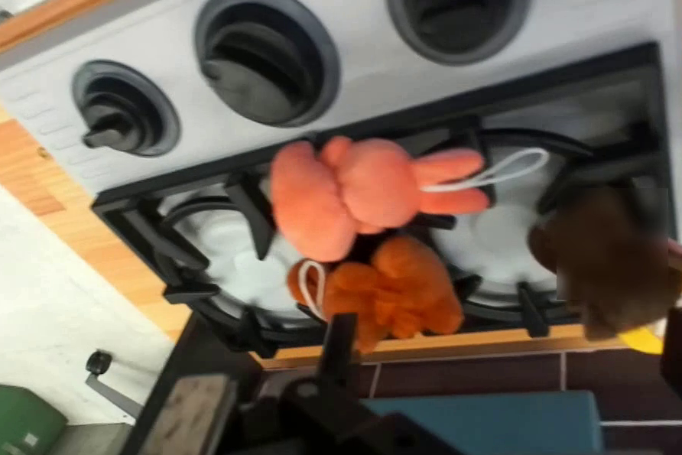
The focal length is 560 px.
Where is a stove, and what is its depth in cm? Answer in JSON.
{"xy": [362, 70], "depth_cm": 21.5}
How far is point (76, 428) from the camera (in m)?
2.135
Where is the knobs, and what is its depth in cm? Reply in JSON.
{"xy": [260, 66], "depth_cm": 20.4}
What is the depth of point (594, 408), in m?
0.300
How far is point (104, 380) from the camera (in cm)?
182.4
